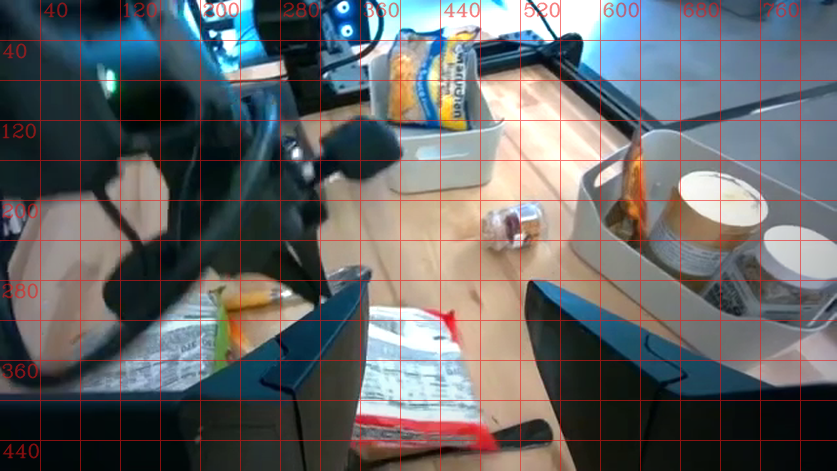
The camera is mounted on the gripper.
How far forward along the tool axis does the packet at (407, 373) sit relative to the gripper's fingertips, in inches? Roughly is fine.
6 inches
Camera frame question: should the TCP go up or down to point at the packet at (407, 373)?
down
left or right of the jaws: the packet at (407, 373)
left
